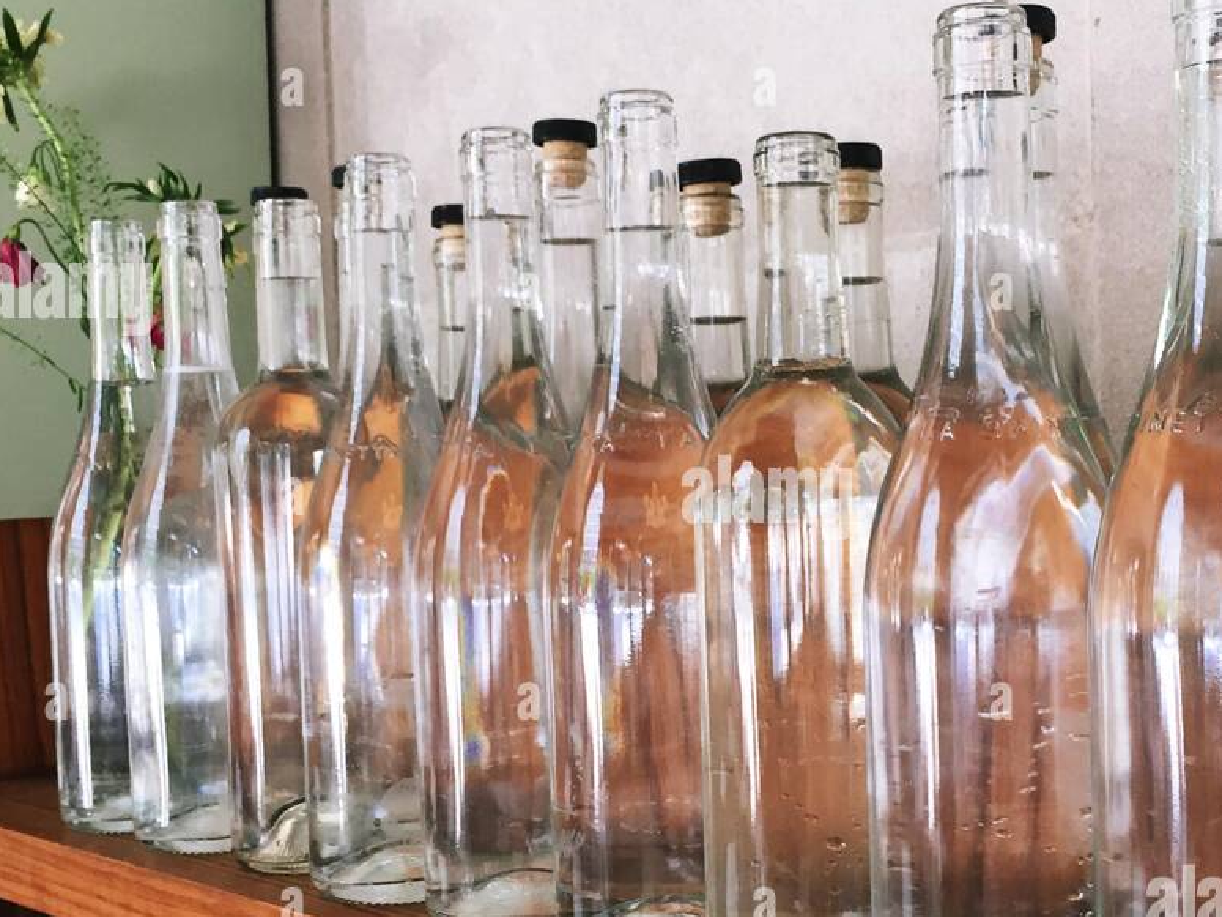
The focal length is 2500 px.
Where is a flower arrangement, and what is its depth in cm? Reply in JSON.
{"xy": [51, 193], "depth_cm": 127.3}
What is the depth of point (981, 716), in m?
0.686
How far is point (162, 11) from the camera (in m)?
1.346
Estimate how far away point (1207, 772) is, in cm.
63.9
